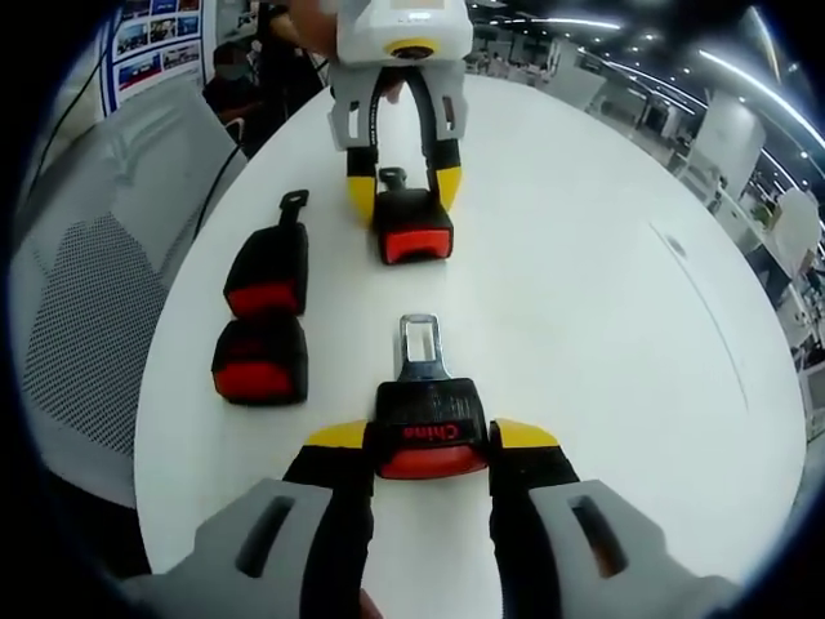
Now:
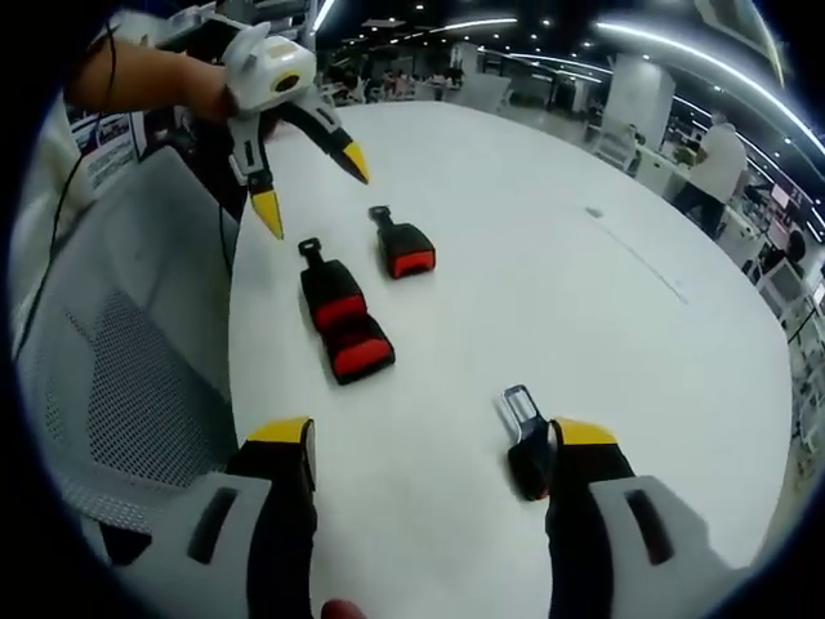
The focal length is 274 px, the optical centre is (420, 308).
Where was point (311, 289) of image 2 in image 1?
[245, 260]
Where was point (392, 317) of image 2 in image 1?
[347, 329]
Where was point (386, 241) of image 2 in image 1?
[380, 210]
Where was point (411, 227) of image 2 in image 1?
[428, 195]
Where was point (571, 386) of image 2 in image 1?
hidden
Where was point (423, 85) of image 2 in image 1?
[517, 71]
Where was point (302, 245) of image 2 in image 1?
[288, 196]
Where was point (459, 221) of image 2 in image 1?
[507, 209]
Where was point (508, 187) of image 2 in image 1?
[584, 186]
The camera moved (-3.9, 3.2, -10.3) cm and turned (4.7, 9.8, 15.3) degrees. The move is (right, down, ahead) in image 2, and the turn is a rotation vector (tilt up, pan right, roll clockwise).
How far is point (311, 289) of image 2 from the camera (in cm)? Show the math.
Match in image 1: (245, 260)
Lens distortion: too large to triangulate
Estimated depth ≈ 23.0 cm
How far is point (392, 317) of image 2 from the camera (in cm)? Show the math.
Match in image 1: (347, 329)
Lens distortion: small
Without the rotation = (347, 329) rotated by (-4.7, -9.8, -15.3) degrees = (305, 380)
Shift in x = 305 − 392 = -87 px
Pixels from centre = 305 − 420 = -115 px
Depth = (focal length × move right − pixels from centre × move ahead) / shift = (274 × (-3.9) − (-115) × (-10.3)) / (-87) = (-1068.6 − 1184.5) / (-87) = -2253.1 / (-87) = 25.9 cm
